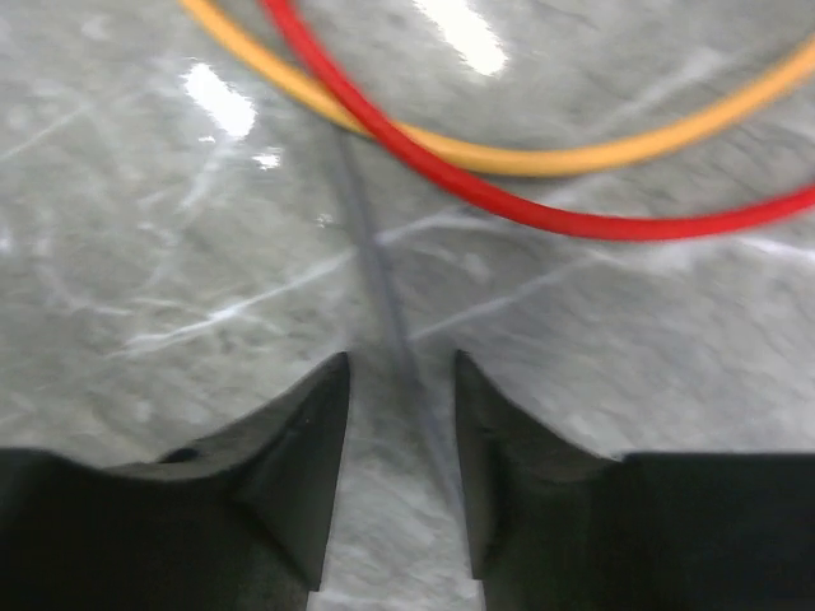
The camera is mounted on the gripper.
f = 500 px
Operator: Advance the TCP 30 millimeters along its approach direction: would it remain short of the thin grey strip seen at column 380, row 294? Reply YES or NO.
Robot: NO
Operator: How far left or right should I steer the arm to line up with the thin grey strip seen at column 380, row 294?
Robot: left 5 millimeters
